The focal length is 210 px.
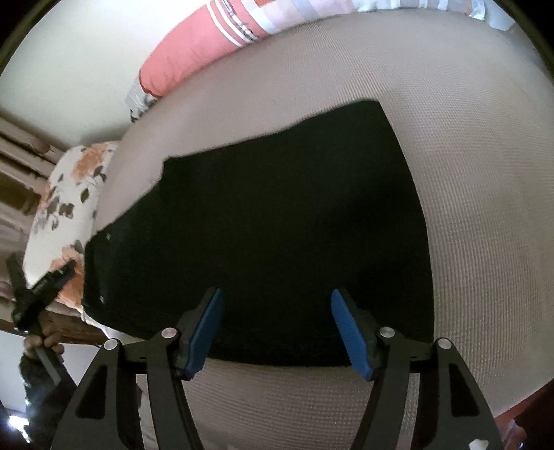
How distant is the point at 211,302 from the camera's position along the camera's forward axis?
3.94 inches

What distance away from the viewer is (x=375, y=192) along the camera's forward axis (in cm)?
13.4

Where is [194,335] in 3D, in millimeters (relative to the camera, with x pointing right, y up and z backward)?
(-32, -40, -75)

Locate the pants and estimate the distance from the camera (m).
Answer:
[277, 225], 0.162 m

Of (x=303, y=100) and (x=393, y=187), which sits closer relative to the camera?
(x=393, y=187)

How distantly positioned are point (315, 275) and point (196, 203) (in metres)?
0.140

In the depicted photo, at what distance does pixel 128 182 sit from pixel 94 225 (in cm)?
23.7

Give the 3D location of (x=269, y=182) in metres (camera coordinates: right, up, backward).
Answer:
(-0.005, 0.045, -0.177)

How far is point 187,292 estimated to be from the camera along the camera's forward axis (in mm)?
185

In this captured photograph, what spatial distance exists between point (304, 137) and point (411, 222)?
115 millimetres

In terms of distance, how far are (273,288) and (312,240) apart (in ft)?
0.143

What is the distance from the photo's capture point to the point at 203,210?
0.660 ft

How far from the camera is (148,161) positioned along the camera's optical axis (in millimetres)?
348

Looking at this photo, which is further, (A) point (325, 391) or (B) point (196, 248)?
(B) point (196, 248)

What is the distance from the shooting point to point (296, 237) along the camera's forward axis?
15.2 cm

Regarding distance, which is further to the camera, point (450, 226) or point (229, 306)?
point (229, 306)

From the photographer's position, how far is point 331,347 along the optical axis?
0.123m

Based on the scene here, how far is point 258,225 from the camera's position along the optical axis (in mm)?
169
